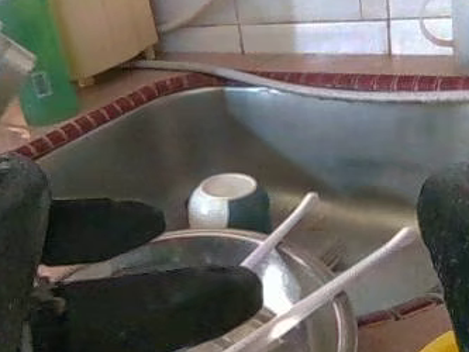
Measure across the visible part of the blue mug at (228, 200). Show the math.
Real size ≈ 7.1 cm
Endpoints: (191, 198), (268, 204)
Size in the image = √((268 - 191)² + (204 - 198)²) = 77 px
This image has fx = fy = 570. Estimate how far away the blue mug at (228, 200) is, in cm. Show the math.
Depth = focal length · real size / size in the image = 570 · 7.1 / 77 = 52.6 cm
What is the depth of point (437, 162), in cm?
49.4
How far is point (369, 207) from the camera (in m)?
0.564
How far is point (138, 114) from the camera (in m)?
0.632
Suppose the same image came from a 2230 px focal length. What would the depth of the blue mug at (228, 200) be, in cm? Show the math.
Depth = focal length · real size / size in the image = 2230 · 7.1 / 77 = 205.6 cm
